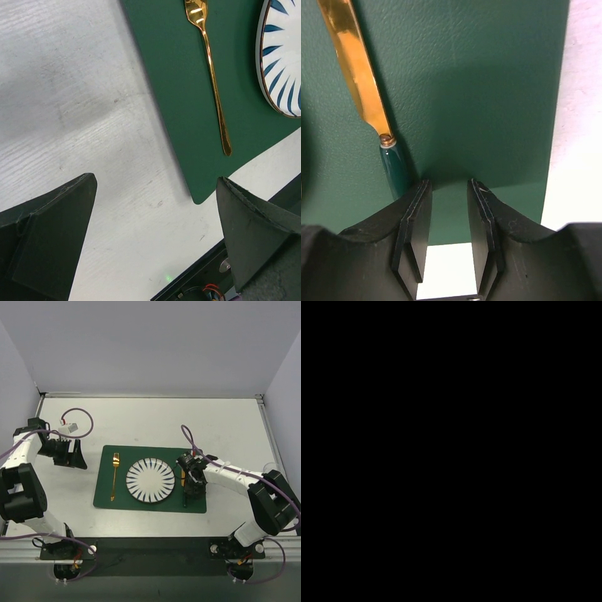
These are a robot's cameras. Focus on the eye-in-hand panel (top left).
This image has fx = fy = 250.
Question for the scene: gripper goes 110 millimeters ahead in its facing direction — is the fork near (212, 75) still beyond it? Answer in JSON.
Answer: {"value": true}
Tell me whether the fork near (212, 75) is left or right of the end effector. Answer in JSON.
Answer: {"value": "right"}
